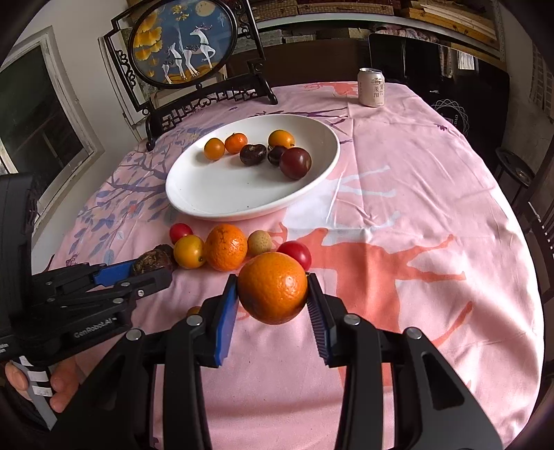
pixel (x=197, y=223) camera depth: 0.26 metres
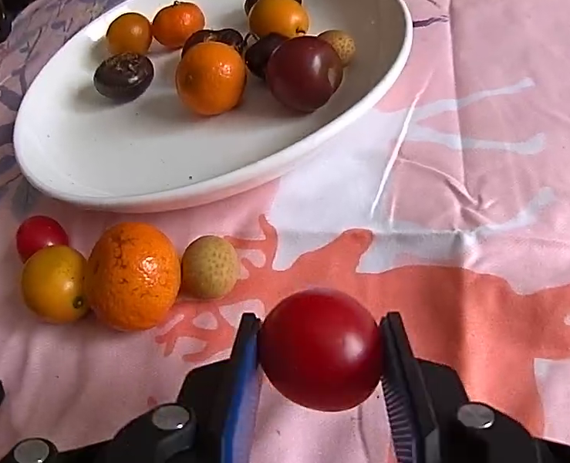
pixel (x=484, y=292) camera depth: 0.17 metres
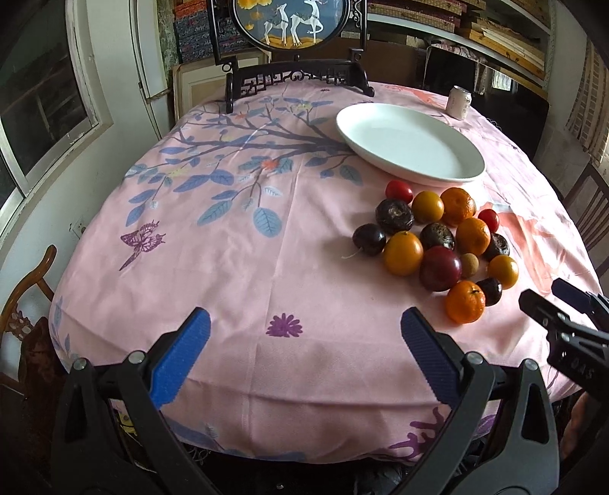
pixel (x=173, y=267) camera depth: 0.20 metres
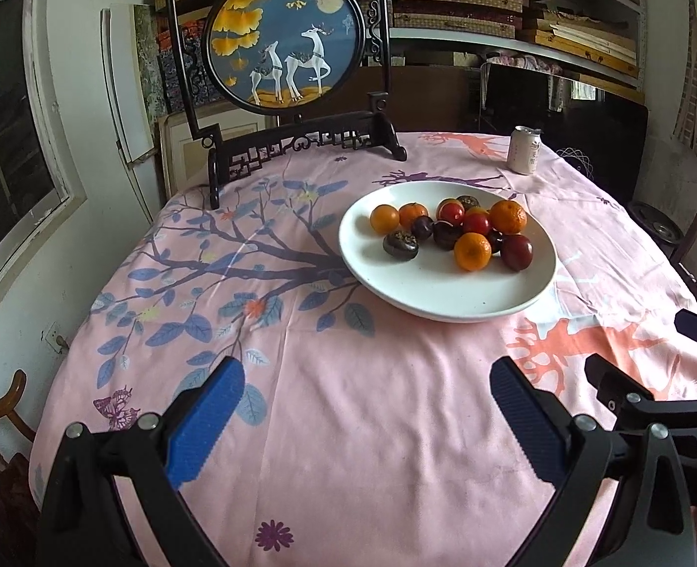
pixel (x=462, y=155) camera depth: 0.58 metres
